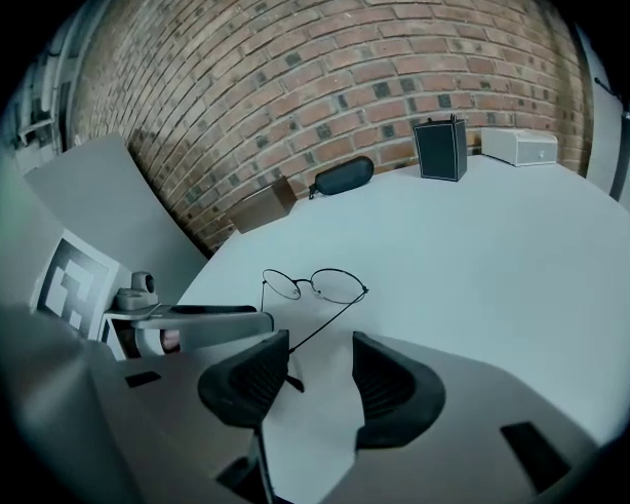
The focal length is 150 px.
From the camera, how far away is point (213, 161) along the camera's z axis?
1.548 feet

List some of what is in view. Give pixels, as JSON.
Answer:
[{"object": "glasses", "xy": [316, 284]}]

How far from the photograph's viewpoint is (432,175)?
10.64 inches

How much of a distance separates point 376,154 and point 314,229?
0.318 metres

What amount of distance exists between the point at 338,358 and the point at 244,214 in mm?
468

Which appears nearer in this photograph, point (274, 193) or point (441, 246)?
point (441, 246)

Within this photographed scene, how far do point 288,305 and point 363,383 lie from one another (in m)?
0.134

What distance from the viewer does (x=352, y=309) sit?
155mm

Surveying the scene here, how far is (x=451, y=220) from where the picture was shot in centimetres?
17.6

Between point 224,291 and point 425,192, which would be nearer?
point 425,192

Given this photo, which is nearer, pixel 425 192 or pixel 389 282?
pixel 389 282

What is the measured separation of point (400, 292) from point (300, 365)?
4.94 inches

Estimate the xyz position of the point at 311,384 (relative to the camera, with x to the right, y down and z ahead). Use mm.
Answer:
(-4, 119, 113)

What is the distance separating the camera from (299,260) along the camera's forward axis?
0.259 m

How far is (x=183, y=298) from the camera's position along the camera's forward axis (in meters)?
0.354

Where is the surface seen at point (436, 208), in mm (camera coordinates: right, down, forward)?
(195, -70, 207)

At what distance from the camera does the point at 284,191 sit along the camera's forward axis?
463 mm

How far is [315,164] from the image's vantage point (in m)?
0.453
